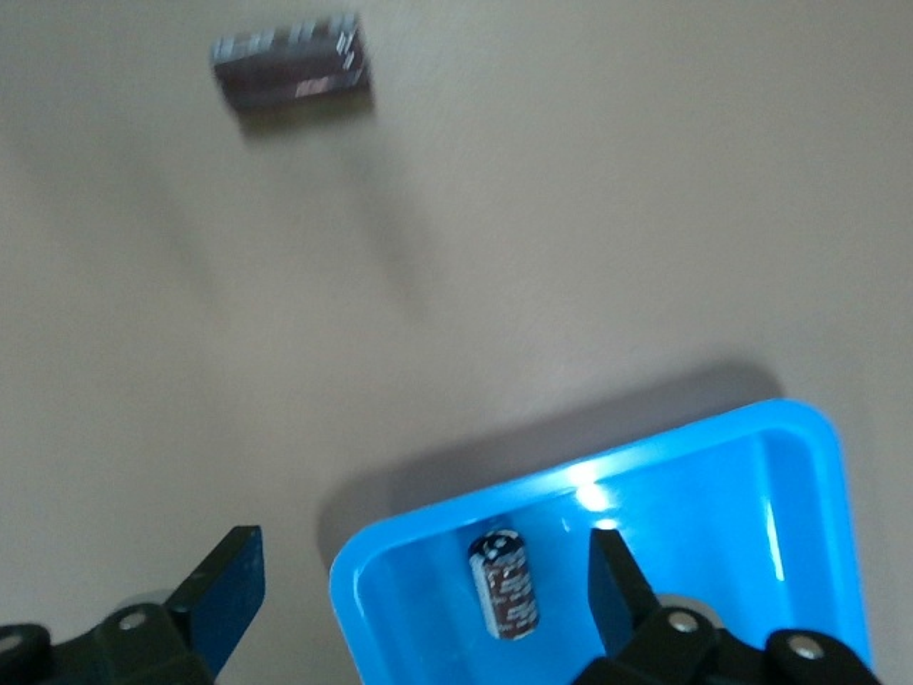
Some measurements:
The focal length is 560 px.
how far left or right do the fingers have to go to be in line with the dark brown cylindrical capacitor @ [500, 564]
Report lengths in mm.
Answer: Right by 29 mm.
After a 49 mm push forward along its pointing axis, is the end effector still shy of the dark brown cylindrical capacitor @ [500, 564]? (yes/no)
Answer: Yes.
